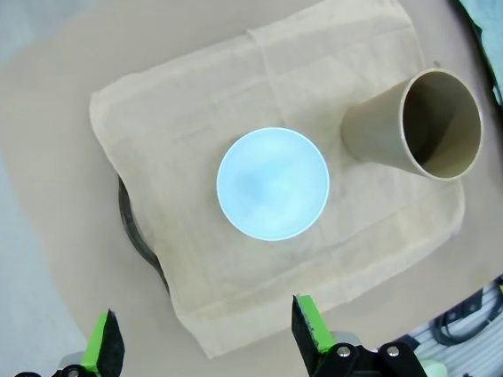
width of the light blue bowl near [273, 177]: 11.4cm
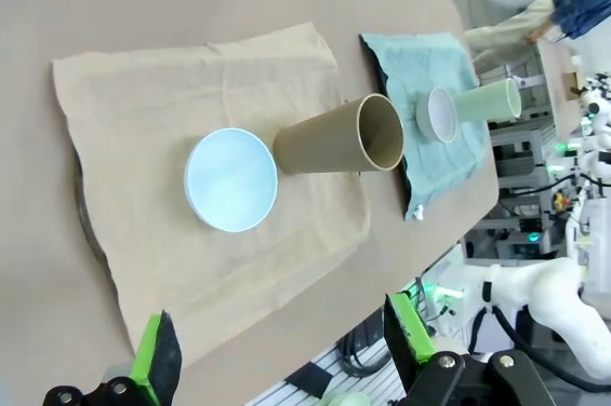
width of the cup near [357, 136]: 7.2cm
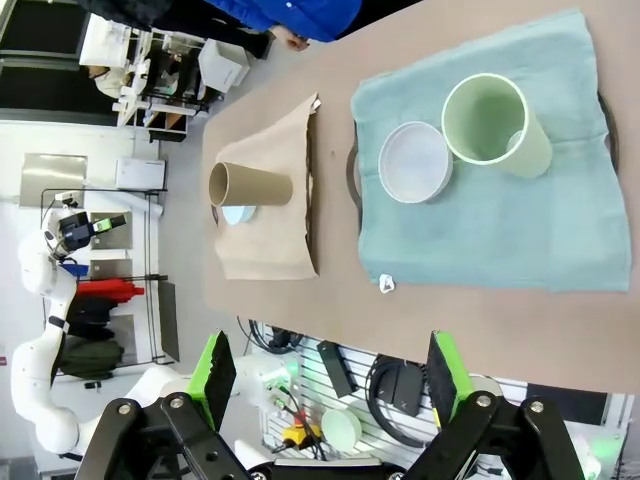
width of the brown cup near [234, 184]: 7.2cm
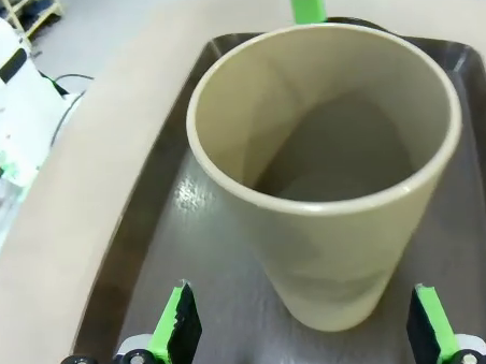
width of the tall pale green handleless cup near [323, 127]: 8.2cm
